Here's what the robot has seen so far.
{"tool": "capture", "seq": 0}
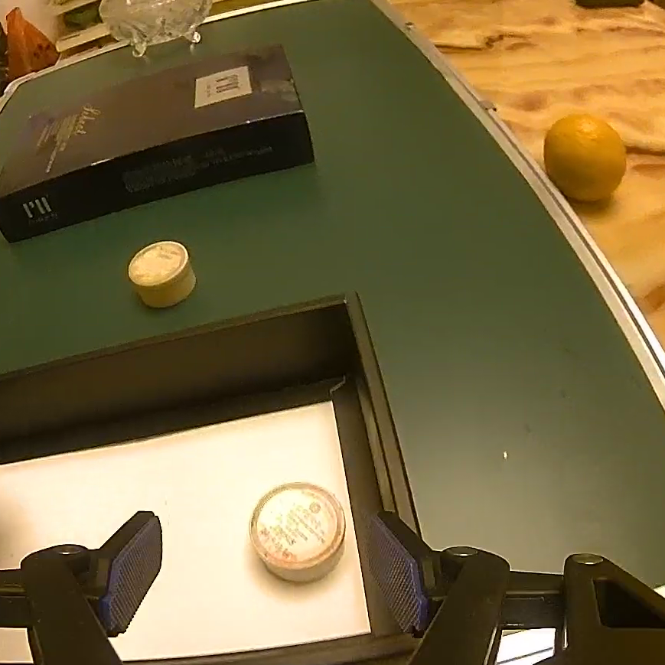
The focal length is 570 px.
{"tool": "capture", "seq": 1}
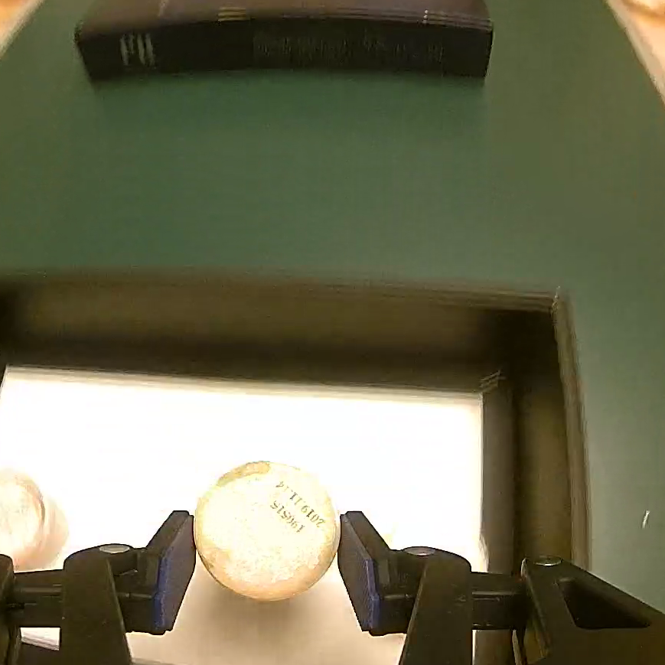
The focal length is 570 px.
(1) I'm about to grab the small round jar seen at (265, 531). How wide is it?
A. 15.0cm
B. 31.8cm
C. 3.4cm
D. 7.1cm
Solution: C.
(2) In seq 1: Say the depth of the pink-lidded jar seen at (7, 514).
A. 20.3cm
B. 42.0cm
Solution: A.
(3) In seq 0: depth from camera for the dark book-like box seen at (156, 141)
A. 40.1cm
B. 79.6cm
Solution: A.
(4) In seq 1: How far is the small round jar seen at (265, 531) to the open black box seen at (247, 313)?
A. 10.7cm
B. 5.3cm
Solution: A.
